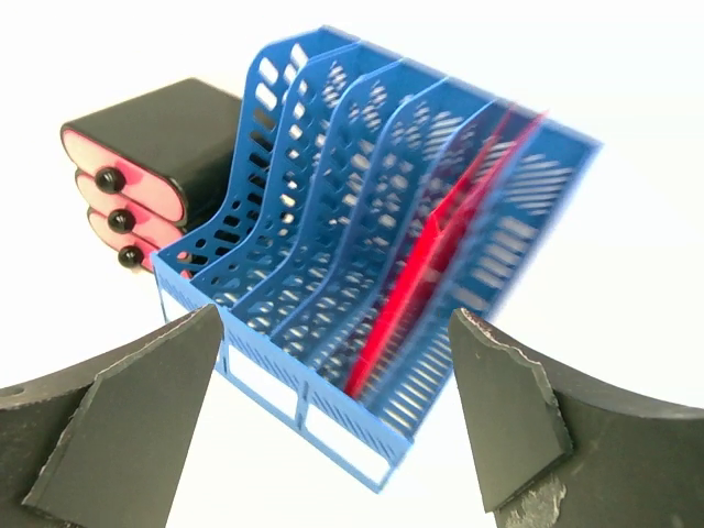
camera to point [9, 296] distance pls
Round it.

52cm.

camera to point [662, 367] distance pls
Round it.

44cm.

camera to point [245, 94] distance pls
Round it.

44cm.

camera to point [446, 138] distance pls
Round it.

46cm.

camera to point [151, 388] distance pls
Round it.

10cm.

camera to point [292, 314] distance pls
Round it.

48cm.

